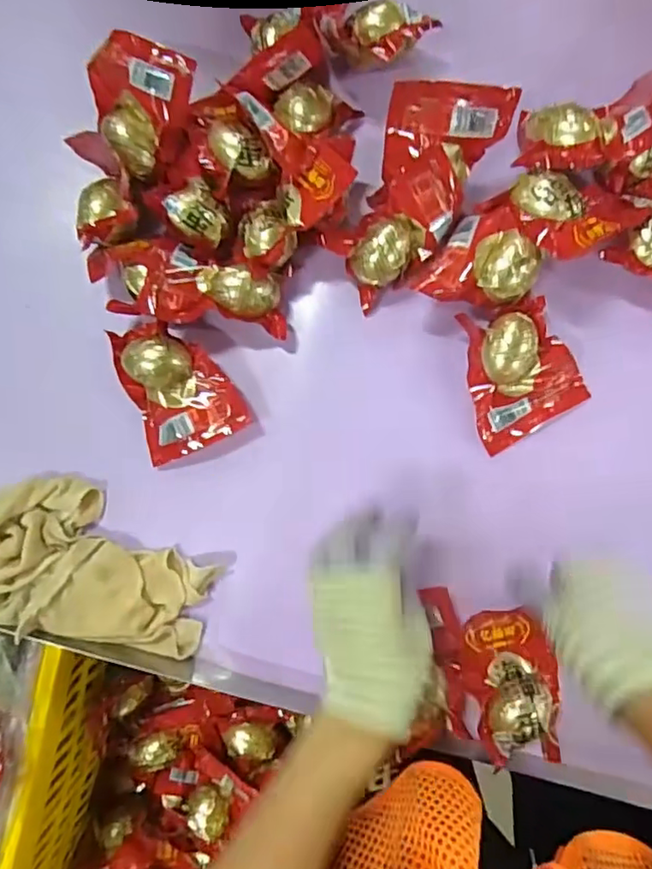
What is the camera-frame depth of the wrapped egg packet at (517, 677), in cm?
45.6
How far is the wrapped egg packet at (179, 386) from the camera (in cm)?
47.6
